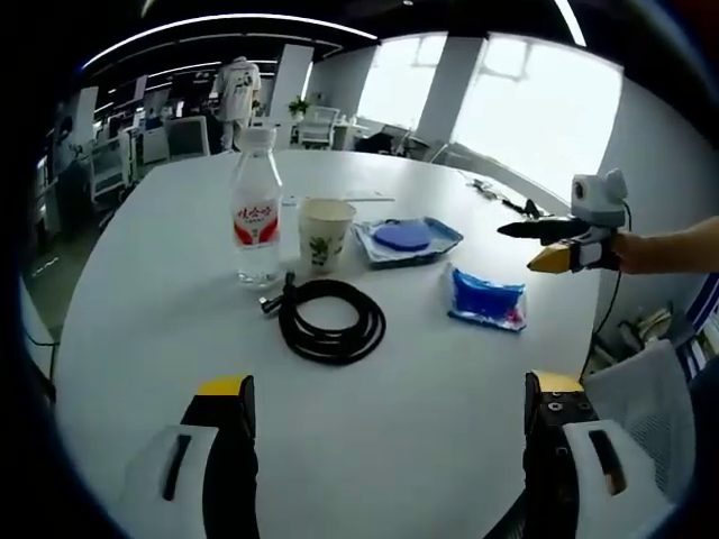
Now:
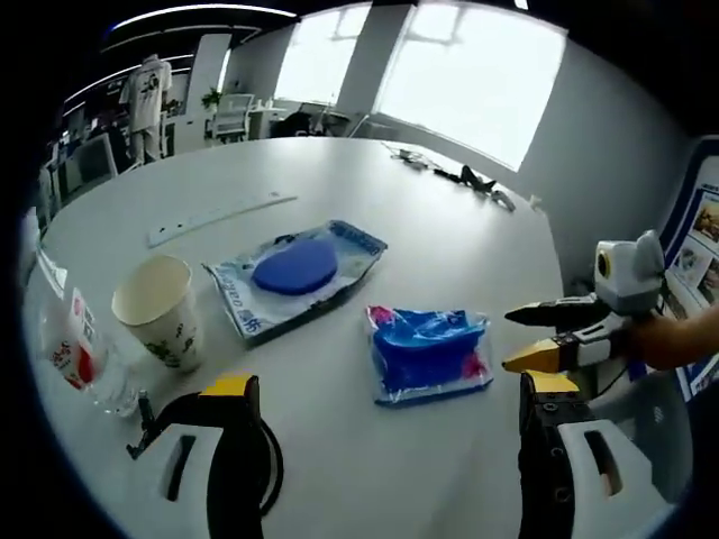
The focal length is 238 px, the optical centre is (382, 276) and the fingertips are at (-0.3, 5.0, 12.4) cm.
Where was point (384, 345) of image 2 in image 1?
[458, 282]
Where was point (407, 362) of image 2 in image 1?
[471, 297]
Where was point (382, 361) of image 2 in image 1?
[455, 292]
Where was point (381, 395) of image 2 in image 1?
[453, 309]
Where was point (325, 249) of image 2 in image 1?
[421, 231]
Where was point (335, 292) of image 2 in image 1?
[428, 253]
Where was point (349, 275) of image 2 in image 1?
[437, 248]
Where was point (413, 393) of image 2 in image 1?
[474, 317]
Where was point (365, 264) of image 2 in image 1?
[448, 245]
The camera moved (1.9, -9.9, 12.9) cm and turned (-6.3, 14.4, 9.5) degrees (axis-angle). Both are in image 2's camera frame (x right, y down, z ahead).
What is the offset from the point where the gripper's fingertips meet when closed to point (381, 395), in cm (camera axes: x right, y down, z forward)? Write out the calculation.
In image 1: (453, 309)
Lens distortion: too large to triangulate
Estimated depth ≈ 18.2 cm
Right of the camera ≈ -0.1 cm
Down from the camera ≈ 10.0 cm
Offset = (right, down, depth) - fingertips = (-0.1, 10.0, 18.2) - (-0.3, 5.0, 12.4) = (0.2, 5.0, 5.8) cm
Would closing now pinch that exact spot? no
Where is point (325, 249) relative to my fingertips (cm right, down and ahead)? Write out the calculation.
In image 1: (421, 231)
Lens distortion: small
Corrected for the turn = (421, 231) rotated by (6.3, -14.4, -9.5) degrees = (351, 203)
Shift in y = 203 - 249 = -46 px
Pixels from centre = 203 - 276 = -73 px
Depth = (focal length × move down - pixels from centre × move ahead) / shift = (238 × (-9.9) - (-73) × 12.9) / (-46) = (-2356.2 - (-941.7)) / (-46) = -1414.5 / (-46) = 30.8 cm
Right of the camera ≈ -7.6 cm
Down from the camera ≈ -3.6 cm
Offset = (right, down, depth) - fingertips = (-7.6, -3.6, 30.8) - (-0.3, 5.0, 12.4) = (-7.3, -8.6, 18.4) cm
Would closing now pinch that exact spot? no
